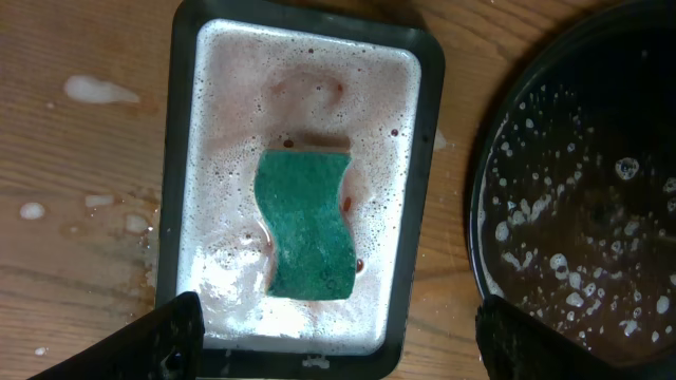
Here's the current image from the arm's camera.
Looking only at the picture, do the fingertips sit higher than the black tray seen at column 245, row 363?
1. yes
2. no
1
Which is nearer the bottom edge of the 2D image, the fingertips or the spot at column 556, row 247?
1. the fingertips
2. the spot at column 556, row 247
1
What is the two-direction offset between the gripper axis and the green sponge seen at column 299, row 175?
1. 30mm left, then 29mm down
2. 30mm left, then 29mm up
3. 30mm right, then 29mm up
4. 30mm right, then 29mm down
1
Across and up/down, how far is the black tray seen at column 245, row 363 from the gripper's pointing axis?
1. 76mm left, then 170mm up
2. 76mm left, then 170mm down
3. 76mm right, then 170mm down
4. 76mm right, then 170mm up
2
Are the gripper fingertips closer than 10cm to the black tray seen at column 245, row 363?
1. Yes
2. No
2
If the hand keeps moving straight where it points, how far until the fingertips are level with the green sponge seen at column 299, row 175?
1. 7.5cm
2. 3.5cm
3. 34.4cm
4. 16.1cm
4
